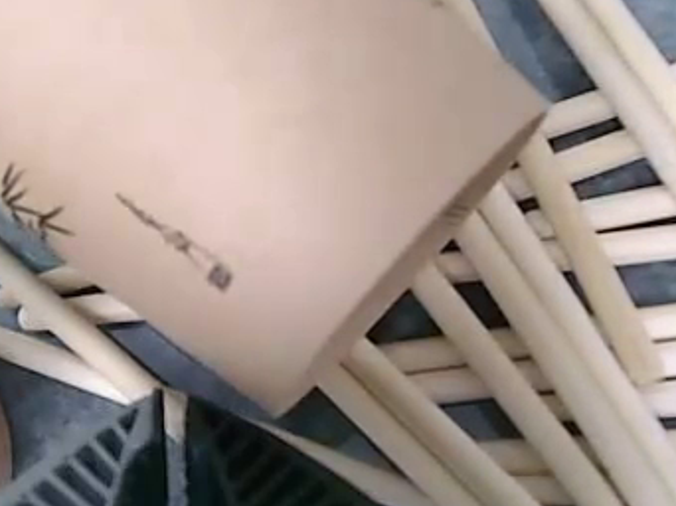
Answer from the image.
### Depth to the spot at (135, 38), please. Tell me briefly.
The depth at the spot at (135, 38) is 0.104 metres.

### What depth would a depth sensor at the camera report for the spot at (74, 404)? Answer in a sentence.
The range from the camera to the spot at (74, 404) is 0.163 metres.

### Work out which of the spot at (234, 62) and the spot at (499, 358) is closer to the camera. Answer in a sentence.
Checking the spot at (234, 62) against the spot at (499, 358), the one with less depth is the spot at (234, 62).

### How far is the spot at (530, 226) from me, looking through this camera? Answer in a sentence.
The distance between the lens and the spot at (530, 226) is 0.155 metres.

### Guess how far the spot at (159, 362) is from the lens. Answer in a sentence.
The image puts the spot at (159, 362) at a depth of 0.163 metres.

### how far between the spot at (135, 38) and the spot at (153, 406)
Answer in a sentence.
The distance of the spot at (135, 38) from the spot at (153, 406) is about 0.052 metres.

### Give me the range from the camera to the spot at (153, 406). Tell me briefly.
The depth at the spot at (153, 406) is 0.126 metres.

